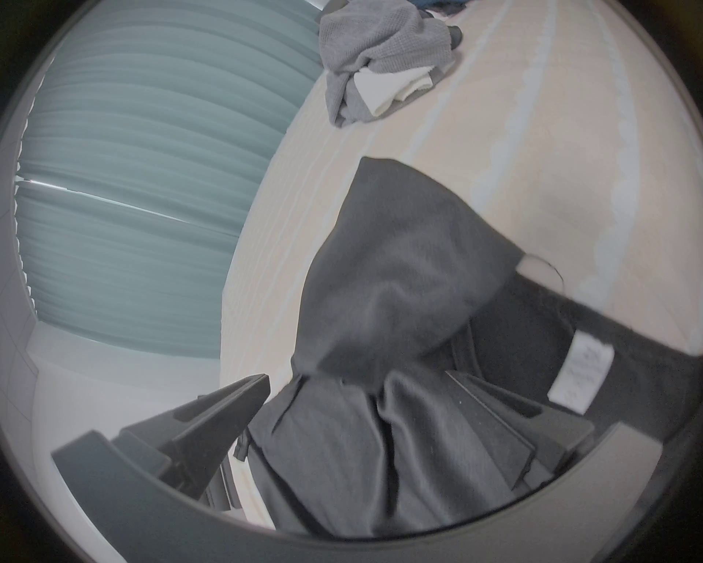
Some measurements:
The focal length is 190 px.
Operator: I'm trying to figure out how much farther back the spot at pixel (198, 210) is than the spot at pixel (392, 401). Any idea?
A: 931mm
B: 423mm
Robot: A: 931mm
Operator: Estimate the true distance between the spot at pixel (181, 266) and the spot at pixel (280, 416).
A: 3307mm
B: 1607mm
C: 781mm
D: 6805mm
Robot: B: 1607mm
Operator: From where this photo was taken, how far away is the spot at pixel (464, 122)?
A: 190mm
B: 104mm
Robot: B: 104mm
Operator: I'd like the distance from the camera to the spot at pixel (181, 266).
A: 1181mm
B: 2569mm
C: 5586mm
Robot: A: 1181mm
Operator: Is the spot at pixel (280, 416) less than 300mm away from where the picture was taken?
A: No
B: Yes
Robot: B: Yes
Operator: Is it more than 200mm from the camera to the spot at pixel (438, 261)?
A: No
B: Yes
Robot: A: No
